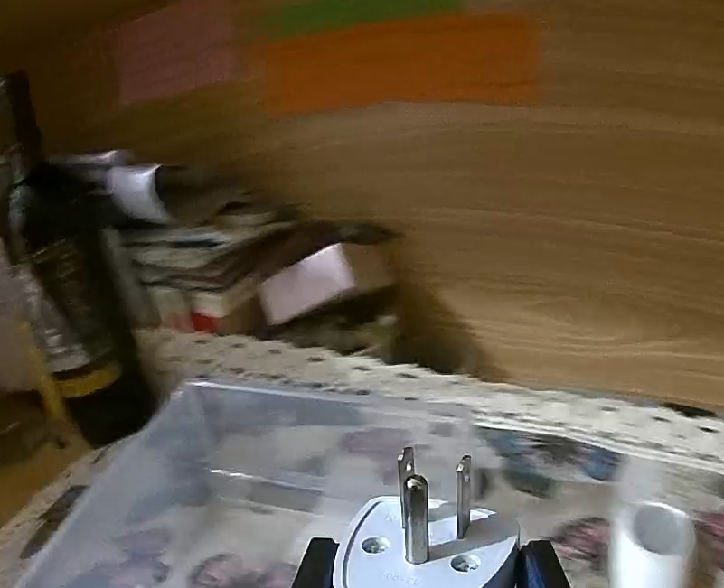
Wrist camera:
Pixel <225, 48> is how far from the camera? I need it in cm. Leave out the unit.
42.9
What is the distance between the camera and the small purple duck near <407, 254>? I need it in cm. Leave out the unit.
not in view
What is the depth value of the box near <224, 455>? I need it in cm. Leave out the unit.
31.3
